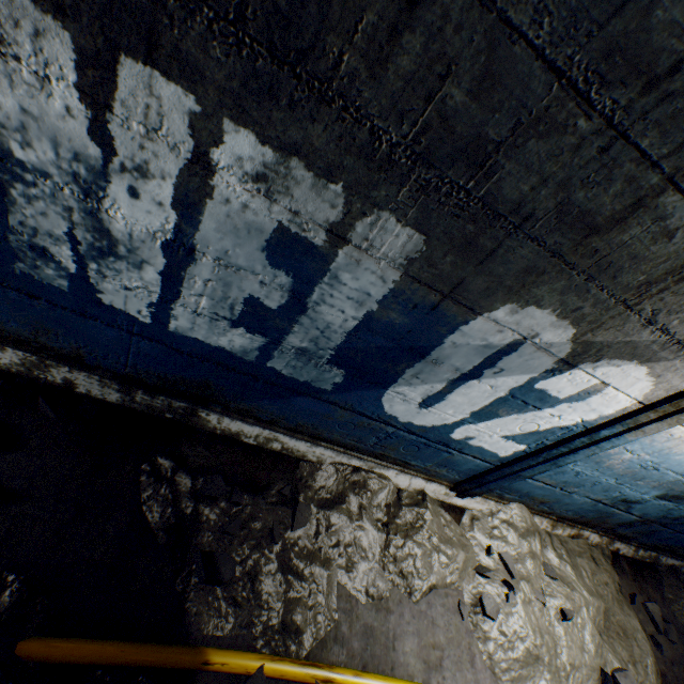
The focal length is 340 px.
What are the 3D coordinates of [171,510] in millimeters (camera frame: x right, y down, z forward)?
(-899, 887, 1803)

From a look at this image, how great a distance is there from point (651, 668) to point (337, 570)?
2946 millimetres

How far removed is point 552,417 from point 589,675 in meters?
2.13

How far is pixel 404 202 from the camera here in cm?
110

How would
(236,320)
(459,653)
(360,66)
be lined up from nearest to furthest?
(360,66) < (236,320) < (459,653)

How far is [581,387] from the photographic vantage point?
173 cm

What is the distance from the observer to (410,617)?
7.07 ft

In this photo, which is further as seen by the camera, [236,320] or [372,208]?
[236,320]

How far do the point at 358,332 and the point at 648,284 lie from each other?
3.63 feet

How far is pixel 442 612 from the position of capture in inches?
89.6

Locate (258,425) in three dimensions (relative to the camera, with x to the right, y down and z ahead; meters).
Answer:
(-0.54, 0.54, 2.22)

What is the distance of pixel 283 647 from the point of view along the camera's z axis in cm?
173

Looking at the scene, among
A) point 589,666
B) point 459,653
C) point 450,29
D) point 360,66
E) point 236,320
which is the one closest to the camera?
point 450,29

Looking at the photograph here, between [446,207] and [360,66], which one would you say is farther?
[446,207]

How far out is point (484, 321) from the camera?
57.0 inches

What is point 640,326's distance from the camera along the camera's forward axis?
4.63 ft

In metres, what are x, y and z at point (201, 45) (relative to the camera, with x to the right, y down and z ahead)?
(-0.35, -0.73, 0.85)

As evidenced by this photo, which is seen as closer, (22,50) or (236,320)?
(22,50)

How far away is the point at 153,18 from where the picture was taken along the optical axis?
2.68 ft

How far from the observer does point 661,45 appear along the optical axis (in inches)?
29.8

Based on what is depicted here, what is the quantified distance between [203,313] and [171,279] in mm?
200

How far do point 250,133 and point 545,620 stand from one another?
11.7ft

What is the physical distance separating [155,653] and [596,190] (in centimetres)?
242
